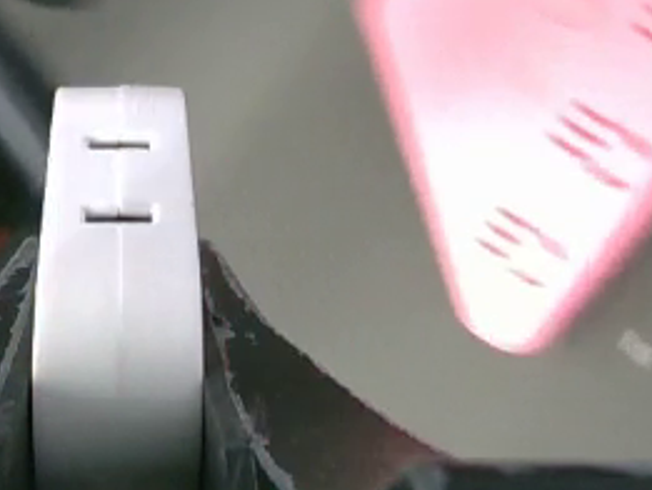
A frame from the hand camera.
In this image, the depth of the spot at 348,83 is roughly 41.6 cm.
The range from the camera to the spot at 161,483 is 9.6 cm.
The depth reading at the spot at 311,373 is 9.7 cm.
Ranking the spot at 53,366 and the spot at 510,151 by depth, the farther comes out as the spot at 510,151.
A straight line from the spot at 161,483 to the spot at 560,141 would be 25.7 cm long.
